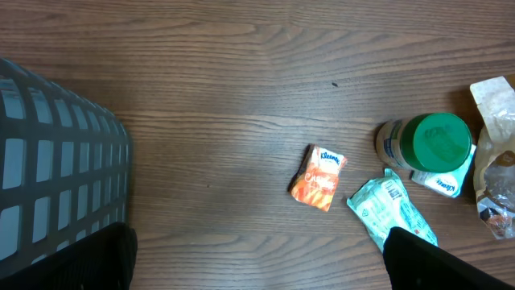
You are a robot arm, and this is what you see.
Edge to edge, the orange tissue pack spans 5.1 cm.
Width-wise, the green-lidded jar comes in at 6.1 cm.
Taking its longest dimension, the orange tissue pack measures about 7.2 cm.
The grey basket is at a depth of 19.3 cm.
